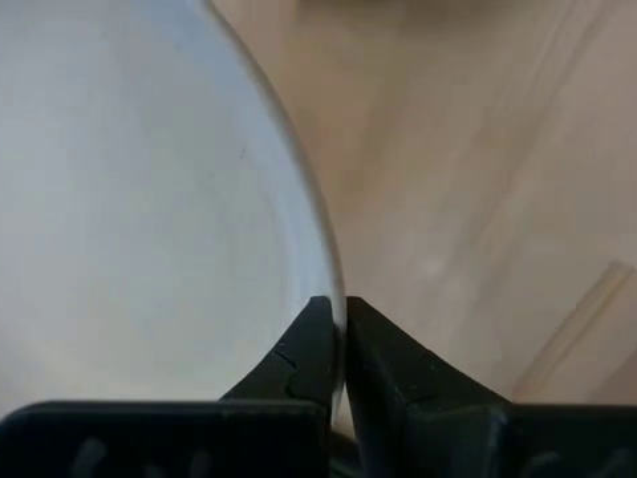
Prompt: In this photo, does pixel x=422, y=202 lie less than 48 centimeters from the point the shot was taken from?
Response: Yes

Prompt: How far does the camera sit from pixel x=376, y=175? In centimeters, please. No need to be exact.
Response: 20

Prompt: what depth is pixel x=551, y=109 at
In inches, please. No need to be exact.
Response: 7

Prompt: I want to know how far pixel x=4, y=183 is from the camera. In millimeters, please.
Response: 155

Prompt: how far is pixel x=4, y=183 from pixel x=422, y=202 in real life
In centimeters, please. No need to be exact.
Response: 17

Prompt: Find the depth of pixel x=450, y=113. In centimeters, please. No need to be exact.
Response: 18

